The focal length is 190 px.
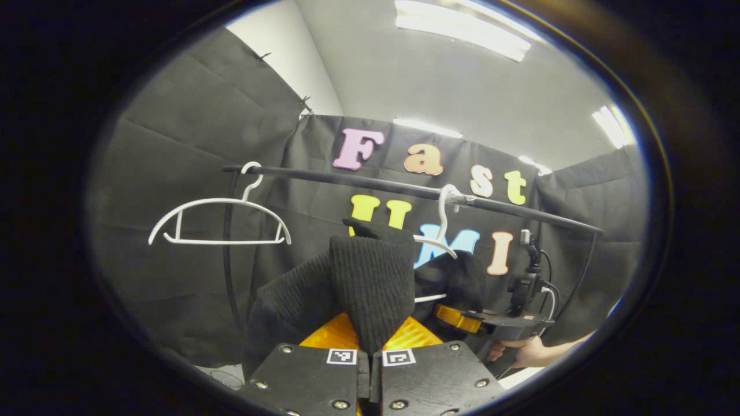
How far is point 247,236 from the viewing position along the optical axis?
2.989 ft

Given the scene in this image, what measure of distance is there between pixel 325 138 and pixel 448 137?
916mm

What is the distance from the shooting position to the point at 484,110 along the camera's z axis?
7.161ft

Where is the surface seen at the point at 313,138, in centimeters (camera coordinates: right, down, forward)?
(-43.1, -64.0, 129.4)

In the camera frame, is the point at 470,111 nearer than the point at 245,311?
No

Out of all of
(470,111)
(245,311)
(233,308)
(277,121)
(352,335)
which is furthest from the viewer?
(470,111)

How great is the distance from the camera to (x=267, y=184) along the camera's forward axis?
1.110m

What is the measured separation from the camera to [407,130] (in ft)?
4.047

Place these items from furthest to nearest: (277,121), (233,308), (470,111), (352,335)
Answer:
1. (470,111)
2. (277,121)
3. (233,308)
4. (352,335)

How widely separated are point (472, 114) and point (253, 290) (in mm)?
3820

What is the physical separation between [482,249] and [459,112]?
9.559ft

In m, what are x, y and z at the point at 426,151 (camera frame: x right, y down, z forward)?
(0.391, -0.452, 1.144)

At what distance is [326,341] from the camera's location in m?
0.073

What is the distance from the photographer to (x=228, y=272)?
36.9cm

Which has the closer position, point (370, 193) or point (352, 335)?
point (352, 335)

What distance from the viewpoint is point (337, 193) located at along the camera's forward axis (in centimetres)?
110.8

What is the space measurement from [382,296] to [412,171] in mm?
1116

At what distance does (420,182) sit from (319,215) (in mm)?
645

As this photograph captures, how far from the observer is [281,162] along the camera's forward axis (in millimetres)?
1220

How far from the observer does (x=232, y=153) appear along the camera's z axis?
0.764m

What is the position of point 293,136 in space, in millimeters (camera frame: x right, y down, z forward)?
(-597, -675, 1275)

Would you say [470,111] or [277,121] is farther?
[470,111]

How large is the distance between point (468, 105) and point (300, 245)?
128.70 inches
